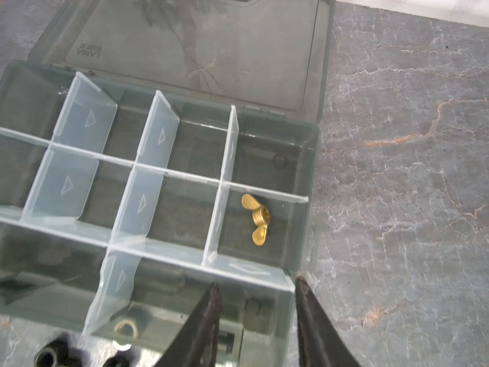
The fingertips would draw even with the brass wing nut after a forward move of 11cm.
